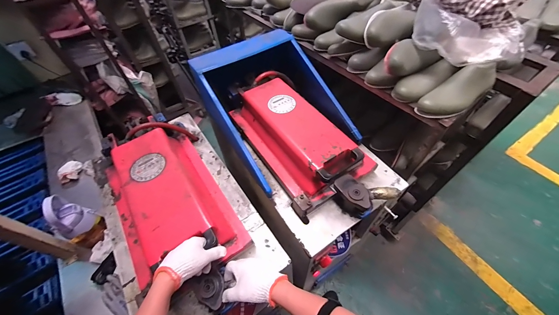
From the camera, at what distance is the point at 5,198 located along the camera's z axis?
1080mm

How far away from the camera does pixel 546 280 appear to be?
154.1cm

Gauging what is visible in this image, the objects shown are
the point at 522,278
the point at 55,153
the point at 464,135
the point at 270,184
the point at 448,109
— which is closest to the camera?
the point at 448,109

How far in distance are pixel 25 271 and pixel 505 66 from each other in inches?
70.23

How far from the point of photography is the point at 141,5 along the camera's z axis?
147.5cm

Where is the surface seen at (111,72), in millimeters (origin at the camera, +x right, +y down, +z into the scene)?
(-1034, -522, 1453)

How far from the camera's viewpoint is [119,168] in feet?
2.26

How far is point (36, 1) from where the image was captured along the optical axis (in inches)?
42.59

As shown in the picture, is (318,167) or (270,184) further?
(270,184)

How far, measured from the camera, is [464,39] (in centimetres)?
61.1

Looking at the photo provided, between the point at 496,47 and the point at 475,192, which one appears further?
the point at 475,192

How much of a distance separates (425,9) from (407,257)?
134.1 centimetres

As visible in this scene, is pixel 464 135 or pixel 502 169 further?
pixel 502 169

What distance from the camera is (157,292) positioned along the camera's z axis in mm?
435

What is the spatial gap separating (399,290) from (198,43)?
216.4 cm

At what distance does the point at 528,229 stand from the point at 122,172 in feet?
7.91

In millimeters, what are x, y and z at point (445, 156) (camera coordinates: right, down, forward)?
(719, -4, 1022)

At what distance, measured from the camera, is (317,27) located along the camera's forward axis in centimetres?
87.0

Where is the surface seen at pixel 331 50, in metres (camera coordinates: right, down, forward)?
(0.180, -0.366, 0.809)

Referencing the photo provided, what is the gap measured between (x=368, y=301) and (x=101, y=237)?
4.572 ft

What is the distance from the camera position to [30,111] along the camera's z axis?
1.25m

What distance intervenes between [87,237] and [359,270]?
53.74 inches

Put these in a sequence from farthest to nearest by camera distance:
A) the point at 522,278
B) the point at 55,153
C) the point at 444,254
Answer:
the point at 522,278 > the point at 444,254 > the point at 55,153
